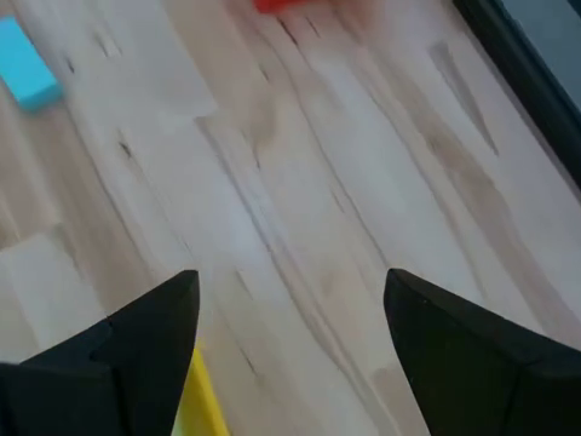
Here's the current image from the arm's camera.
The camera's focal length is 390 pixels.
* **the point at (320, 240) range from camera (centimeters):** 28.0
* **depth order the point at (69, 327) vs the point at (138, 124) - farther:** point at (138, 124)
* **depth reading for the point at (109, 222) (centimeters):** 25.3
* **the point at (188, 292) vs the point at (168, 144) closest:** point at (188, 292)
